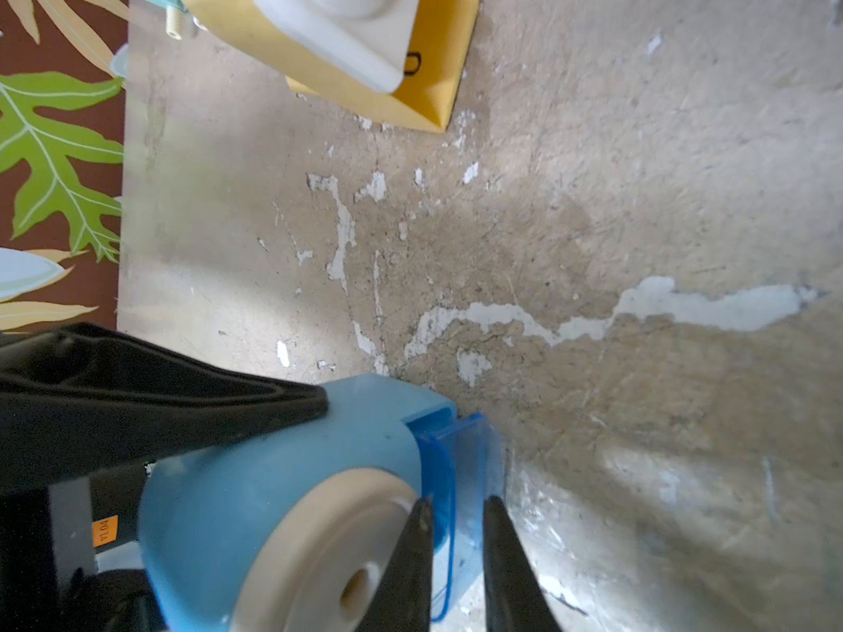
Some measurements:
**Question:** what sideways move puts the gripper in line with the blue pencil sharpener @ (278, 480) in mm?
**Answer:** left 43 mm

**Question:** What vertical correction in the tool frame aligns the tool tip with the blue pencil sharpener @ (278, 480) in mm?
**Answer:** up 17 mm

